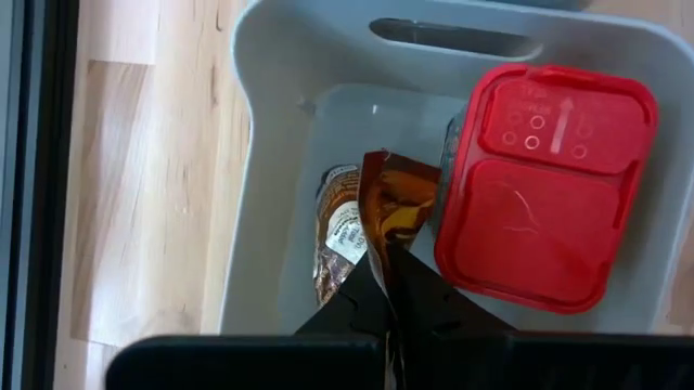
Query: Planning a pinch grasp: is the red-lidded box narrower than the 6 cm finger gap?
Result: Yes.
Query: How much is the distance from the light grey bin located at column 352, row 92 to the red-lidded box located at column 557, row 135 in centimetres? Just the number.
Result: 11.2
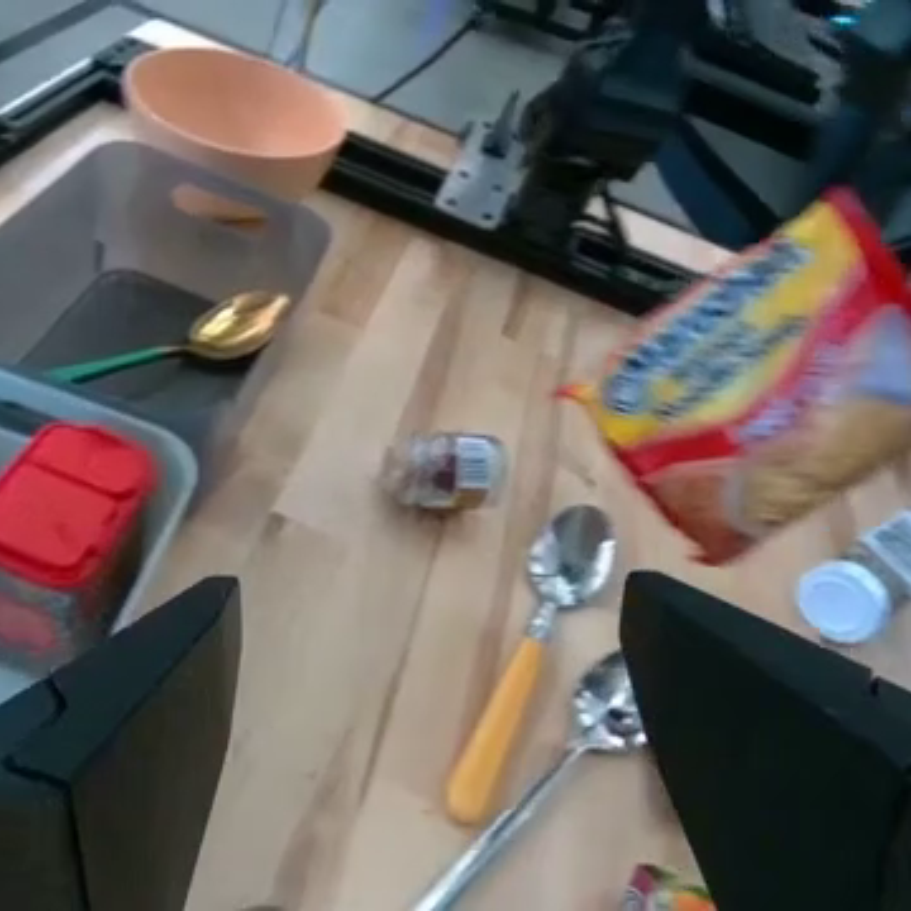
Query: Planning a pinch grasp: is the small spice jar located at column 446, row 466 narrower than the 9 cm finger gap?
Result: Yes.
Query: How much is the distance from the green-handled gold spoon located at column 234, row 330 to the red-lidded container located at column 54, row 522 in centimetres? Just the number.
Result: 21.7
